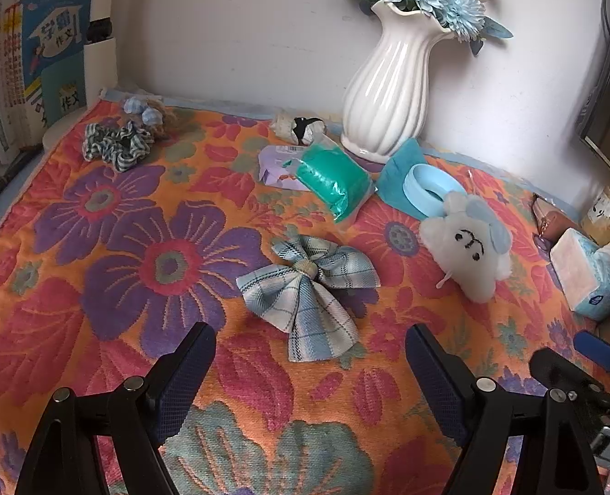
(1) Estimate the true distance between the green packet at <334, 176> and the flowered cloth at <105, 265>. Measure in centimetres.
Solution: Close to 15.8 cm.
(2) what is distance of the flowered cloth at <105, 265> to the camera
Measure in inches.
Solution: Around 5.5 in.
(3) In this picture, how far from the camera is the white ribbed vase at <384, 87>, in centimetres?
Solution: Looks like 22.9 cm.
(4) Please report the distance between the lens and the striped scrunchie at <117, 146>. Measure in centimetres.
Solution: 19.5 cm from the camera.
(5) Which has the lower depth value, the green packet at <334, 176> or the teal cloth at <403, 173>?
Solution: Looks like the green packet.
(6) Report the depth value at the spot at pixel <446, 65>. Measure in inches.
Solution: The depth is 12.0 in.
